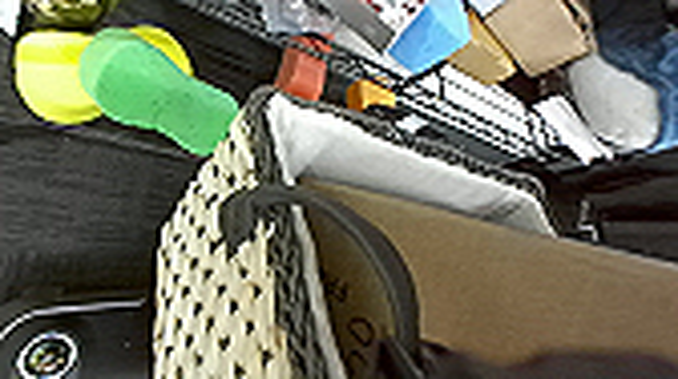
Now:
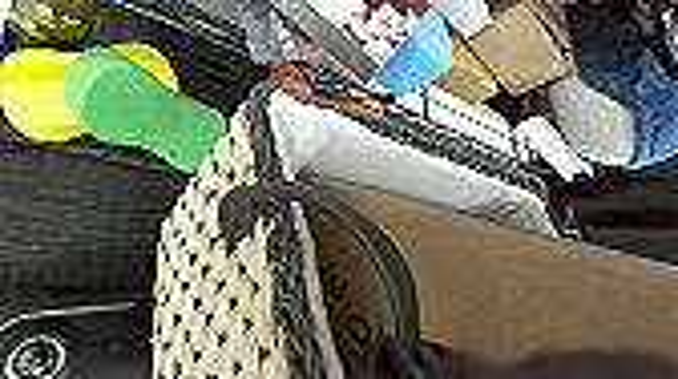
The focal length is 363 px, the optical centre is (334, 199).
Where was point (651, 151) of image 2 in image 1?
[675, 131]
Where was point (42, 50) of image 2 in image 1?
[57, 31]
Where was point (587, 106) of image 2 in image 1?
[608, 86]
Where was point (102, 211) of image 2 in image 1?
[116, 196]
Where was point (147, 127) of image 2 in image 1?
[160, 108]
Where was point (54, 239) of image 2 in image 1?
[69, 225]
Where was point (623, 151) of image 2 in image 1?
[647, 131]
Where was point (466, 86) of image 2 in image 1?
[482, 65]
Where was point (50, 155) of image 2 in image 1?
[66, 138]
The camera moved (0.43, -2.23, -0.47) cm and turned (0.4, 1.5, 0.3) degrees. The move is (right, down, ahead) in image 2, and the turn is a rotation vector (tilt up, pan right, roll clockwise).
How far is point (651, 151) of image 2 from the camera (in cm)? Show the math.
Match in image 1: (675, 131)
Lens distortion: small
With the camera's turn undone = (675, 131) rotated by (-0.4, -1.5, -0.3) degrees = (657, 133)
Shift in y = 133 - 151 = -18 px
Pixels from centre = 133 - 199 = -66 px
Depth = (focal length × move down - pixels from centre × move ahead) / shift = (363 × (-2.23) - (-66) × (-0.47)) / (-18) = (-809.49 - 31.02) / (-18) = -840.51 / (-18) = 46.7 cm
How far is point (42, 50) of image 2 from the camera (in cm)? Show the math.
Match in image 1: (57, 31)
Lens distortion: small
With the camera's turn undone = (57, 31) rotated by (-0.4, -1.5, -0.3) degrees = (42, 32)
Shift in y = 32 - 50 = -18 px
Pixels from centre = 32 - 199 = -167 px
Depth = (focal length × move down - pixels from centre × move ahead) / shift = (363 × (-2.23) - (-167) × (-0.47)) / (-18) = (-809.49 - 78.49) / (-18) = -887.98 / (-18) = 49.3 cm
